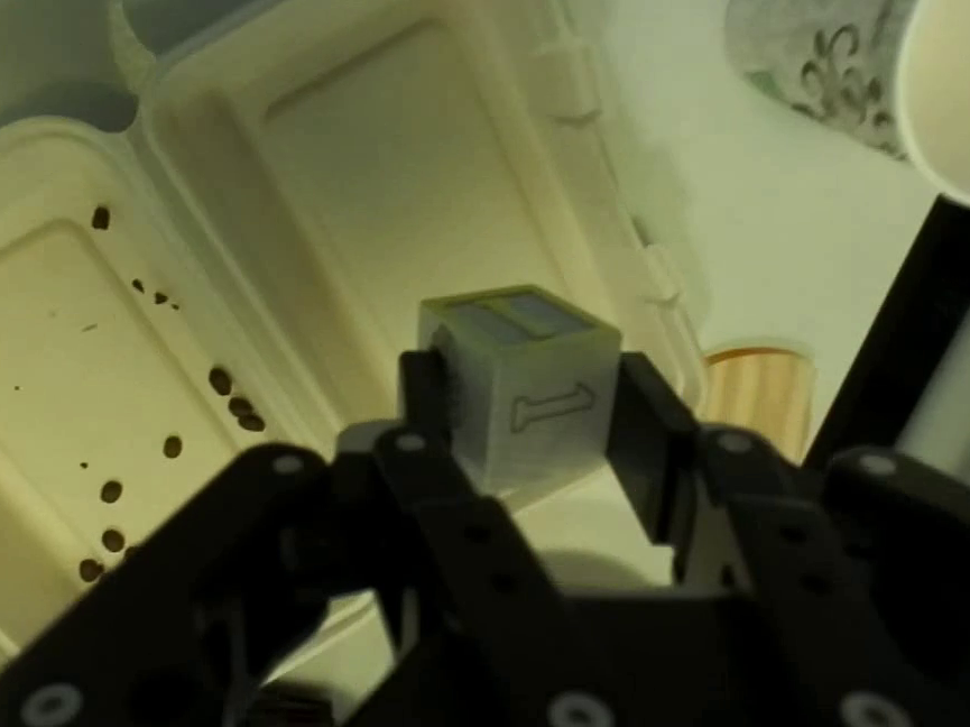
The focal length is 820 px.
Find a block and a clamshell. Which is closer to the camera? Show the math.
Block: pixel (529, 385), depth: about 15.6 cm
Clamshell: pixel (209, 279), depth: about 28.6 cm
Comparison: 15.6 < 28.6
Closer to the camera: block
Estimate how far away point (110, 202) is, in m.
0.31
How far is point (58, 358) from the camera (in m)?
0.33
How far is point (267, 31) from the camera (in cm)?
27.3
